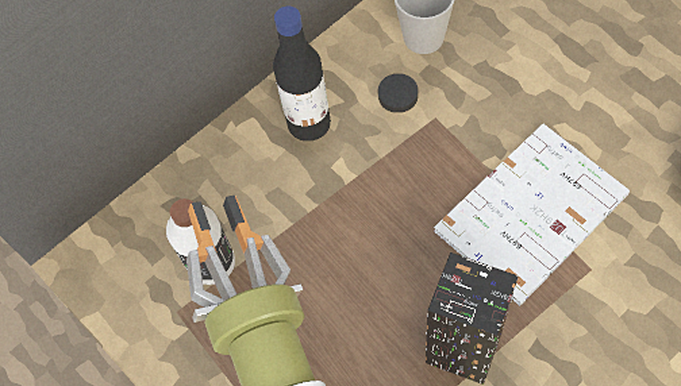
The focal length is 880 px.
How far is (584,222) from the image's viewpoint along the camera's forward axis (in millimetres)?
1106

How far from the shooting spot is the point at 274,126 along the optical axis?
1.219 metres

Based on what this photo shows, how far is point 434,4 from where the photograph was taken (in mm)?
1244

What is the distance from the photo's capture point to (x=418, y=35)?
1.209 m

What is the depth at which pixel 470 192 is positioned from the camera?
1137 mm

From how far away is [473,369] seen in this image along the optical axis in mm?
994

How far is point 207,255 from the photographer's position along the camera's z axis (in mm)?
785

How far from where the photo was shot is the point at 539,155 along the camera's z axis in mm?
1154

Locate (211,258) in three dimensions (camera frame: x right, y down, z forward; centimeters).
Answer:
(-11.3, 5.8, 77.9)

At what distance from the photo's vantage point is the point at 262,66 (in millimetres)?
1515
